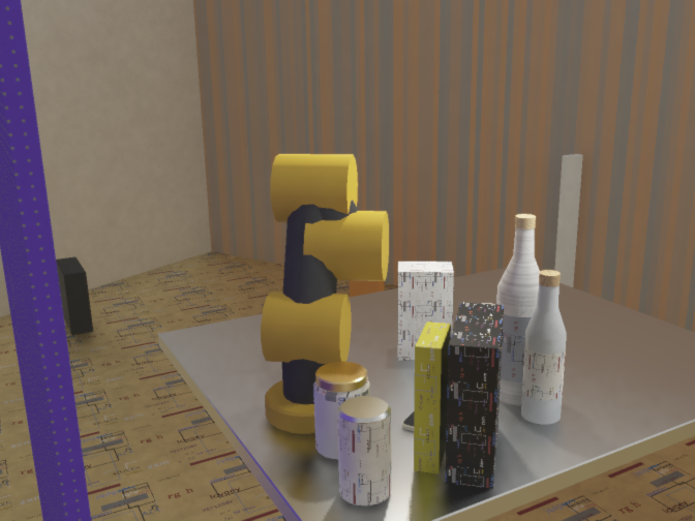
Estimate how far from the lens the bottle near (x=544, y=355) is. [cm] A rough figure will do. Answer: 103cm.
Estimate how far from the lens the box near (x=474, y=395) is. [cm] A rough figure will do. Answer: 88cm.
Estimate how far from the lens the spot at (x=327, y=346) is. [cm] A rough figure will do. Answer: 103cm.
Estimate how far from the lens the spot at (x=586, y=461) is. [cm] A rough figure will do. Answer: 96cm.
